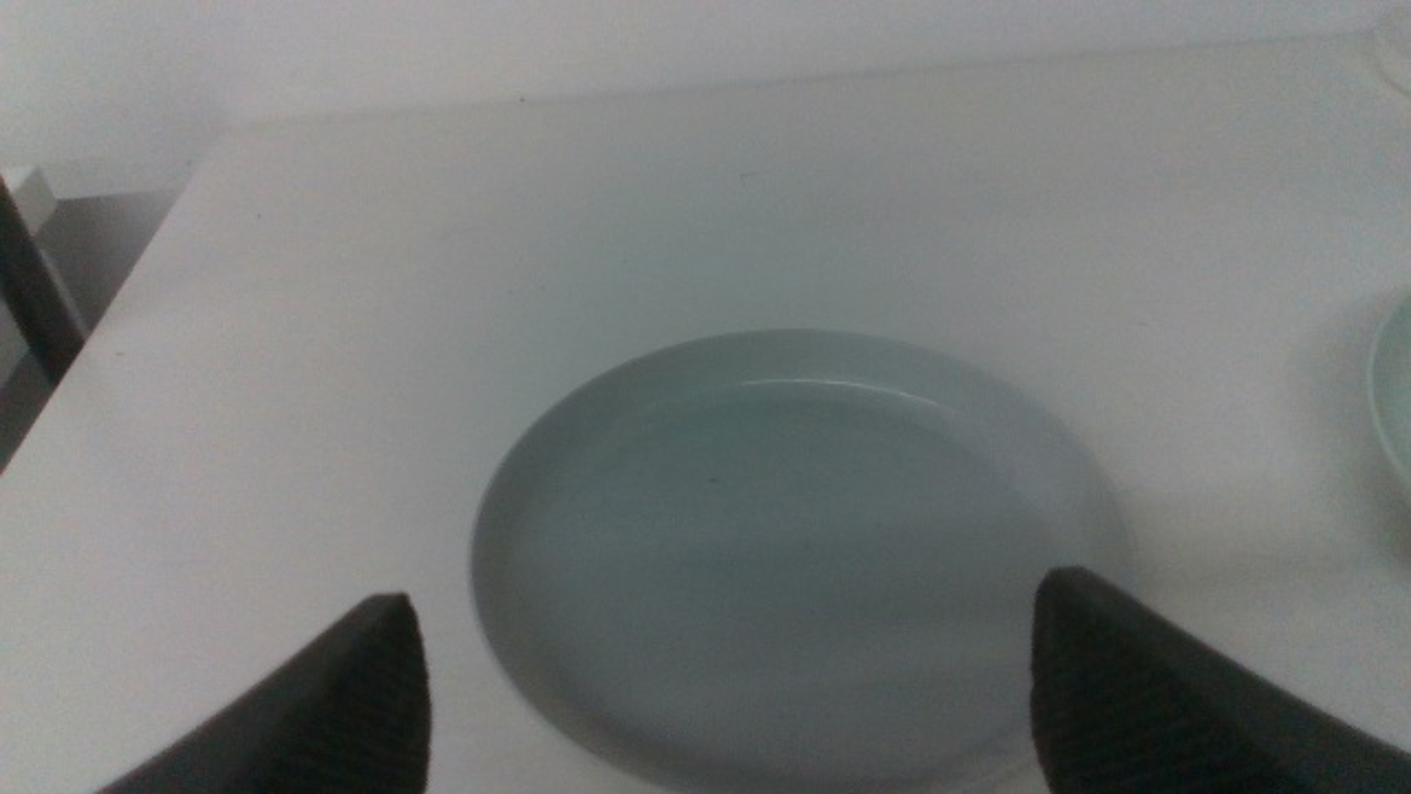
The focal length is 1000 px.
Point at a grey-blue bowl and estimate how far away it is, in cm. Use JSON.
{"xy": [796, 550], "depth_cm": 30.5}
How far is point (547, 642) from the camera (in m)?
0.281
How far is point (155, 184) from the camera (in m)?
0.608
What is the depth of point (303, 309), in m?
0.429
